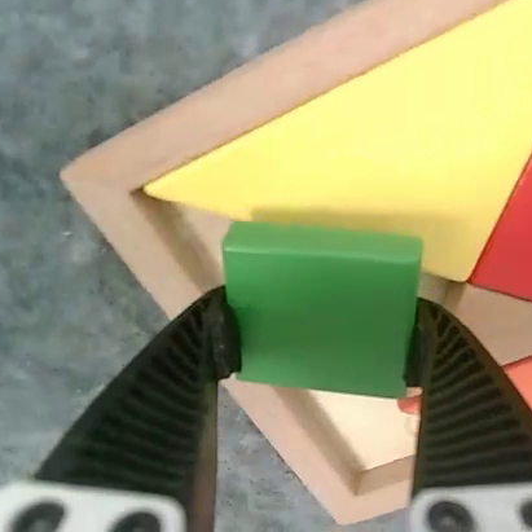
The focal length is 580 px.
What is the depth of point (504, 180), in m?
0.121
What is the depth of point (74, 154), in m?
0.129
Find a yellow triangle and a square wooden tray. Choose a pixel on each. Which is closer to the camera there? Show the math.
Yellow triangle: pixel (418, 146), depth ≈ 11.8 cm
Square wooden tray: pixel (355, 467), depth ≈ 16.5 cm
Comparison: 11.8 < 16.5
Answer: yellow triangle
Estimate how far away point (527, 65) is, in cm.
11.0
